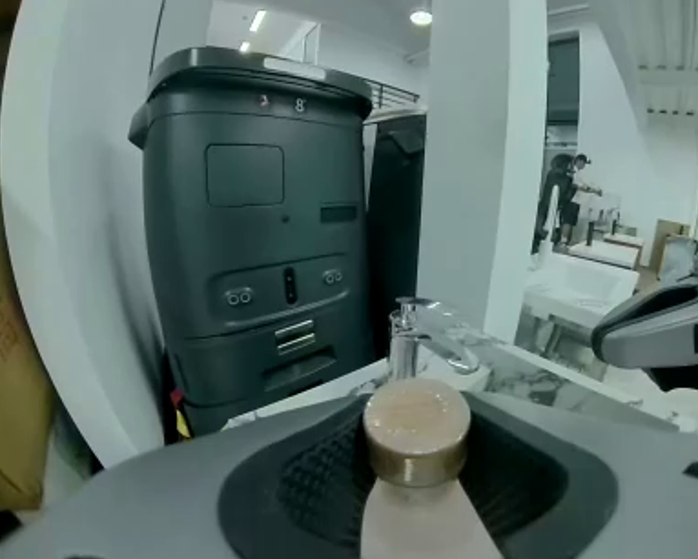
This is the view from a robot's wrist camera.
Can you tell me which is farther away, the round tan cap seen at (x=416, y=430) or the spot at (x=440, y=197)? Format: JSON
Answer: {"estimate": "spot at (x=440, y=197)"}
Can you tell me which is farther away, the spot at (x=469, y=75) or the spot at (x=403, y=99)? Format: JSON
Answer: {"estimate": "spot at (x=403, y=99)"}
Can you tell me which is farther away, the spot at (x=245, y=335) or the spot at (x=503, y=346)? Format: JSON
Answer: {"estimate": "spot at (x=245, y=335)"}
